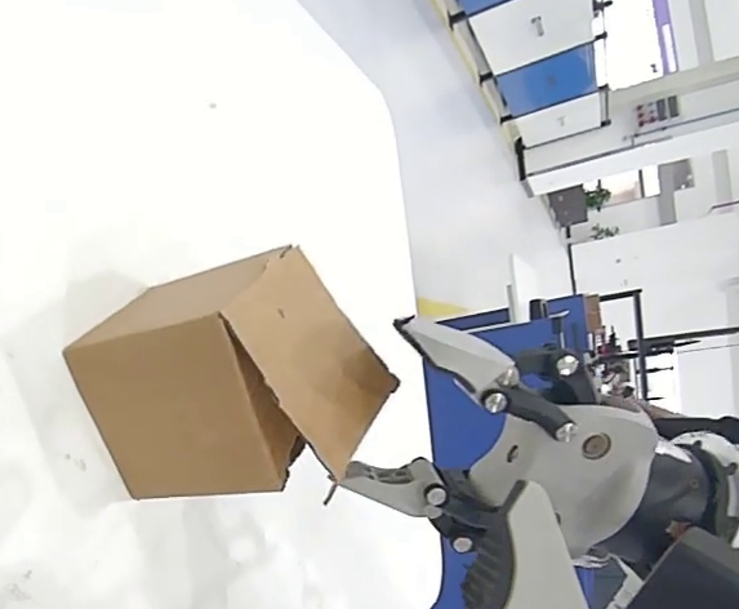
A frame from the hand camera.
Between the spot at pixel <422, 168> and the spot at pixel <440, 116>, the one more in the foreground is the spot at pixel <422, 168>.
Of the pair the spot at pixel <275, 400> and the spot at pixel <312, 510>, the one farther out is the spot at pixel <312, 510>.
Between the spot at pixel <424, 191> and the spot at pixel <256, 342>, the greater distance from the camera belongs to the spot at pixel <424, 191>.
